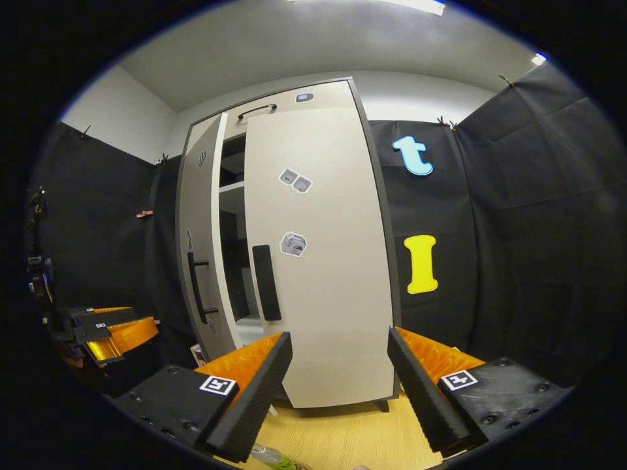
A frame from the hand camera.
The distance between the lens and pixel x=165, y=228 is 100.2 cm.
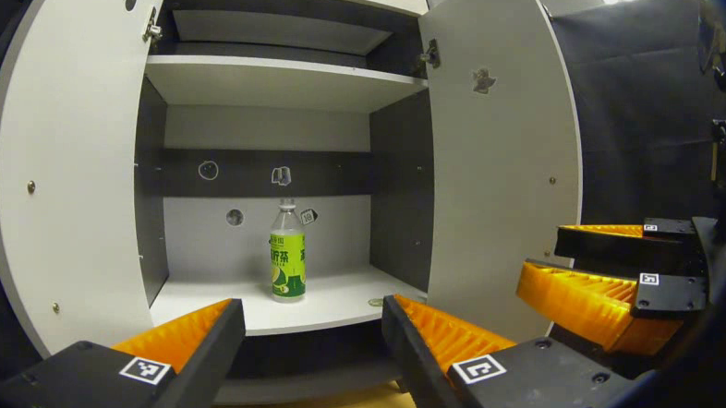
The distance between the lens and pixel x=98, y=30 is 14.6 cm.
